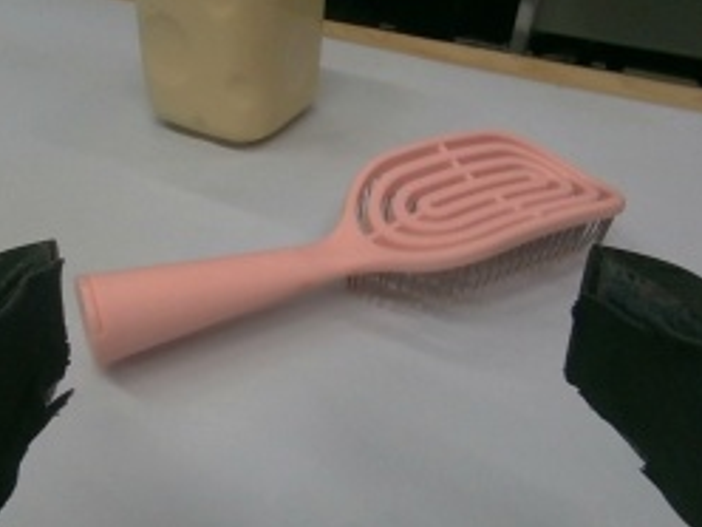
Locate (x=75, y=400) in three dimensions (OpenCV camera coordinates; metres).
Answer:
(-0.092, 0.046, 0.195)

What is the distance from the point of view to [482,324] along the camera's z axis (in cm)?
24.3

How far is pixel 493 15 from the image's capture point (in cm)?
168.6

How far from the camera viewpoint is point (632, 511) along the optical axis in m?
0.190

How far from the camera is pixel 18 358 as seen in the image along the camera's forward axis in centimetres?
7.1

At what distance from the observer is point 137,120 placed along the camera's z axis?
0.350 meters

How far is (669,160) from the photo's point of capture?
35.3cm

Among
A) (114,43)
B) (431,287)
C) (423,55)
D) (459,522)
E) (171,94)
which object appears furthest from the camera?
(423,55)

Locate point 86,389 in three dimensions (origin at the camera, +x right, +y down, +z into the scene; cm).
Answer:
(-9.0, 4.3, 19.9)

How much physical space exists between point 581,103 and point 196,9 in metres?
0.250

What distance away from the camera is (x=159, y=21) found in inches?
11.71

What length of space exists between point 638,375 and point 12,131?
348 mm

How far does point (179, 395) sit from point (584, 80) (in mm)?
405

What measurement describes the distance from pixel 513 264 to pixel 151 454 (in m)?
0.162

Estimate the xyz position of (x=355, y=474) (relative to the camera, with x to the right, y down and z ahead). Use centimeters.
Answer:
(0.1, 6.3, 18.8)

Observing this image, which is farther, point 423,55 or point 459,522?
point 423,55

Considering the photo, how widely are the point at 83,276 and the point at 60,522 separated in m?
0.074

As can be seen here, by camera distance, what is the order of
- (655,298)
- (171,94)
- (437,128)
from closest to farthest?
(655,298) → (171,94) → (437,128)

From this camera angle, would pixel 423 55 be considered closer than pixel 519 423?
No

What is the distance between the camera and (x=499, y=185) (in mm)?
261

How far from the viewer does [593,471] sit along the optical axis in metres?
0.199

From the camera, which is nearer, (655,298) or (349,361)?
(655,298)

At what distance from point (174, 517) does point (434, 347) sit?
4.26 inches
